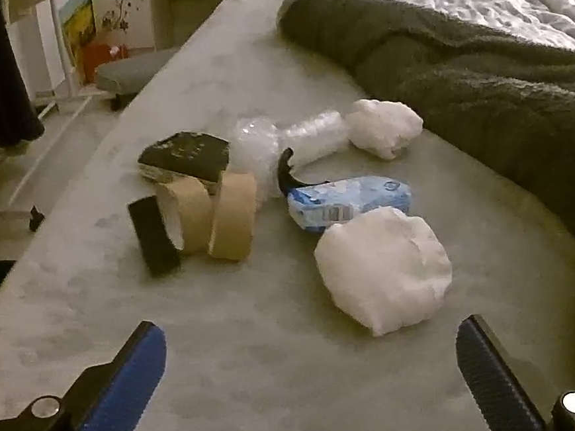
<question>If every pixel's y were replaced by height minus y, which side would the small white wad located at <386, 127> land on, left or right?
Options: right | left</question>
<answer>right</answer>
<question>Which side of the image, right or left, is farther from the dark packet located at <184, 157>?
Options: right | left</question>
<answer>right</answer>
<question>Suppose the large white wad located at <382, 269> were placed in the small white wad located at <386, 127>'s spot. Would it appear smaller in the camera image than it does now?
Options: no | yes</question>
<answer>yes</answer>
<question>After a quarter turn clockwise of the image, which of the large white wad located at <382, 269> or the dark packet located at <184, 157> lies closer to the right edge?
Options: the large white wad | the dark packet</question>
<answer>the dark packet</answer>
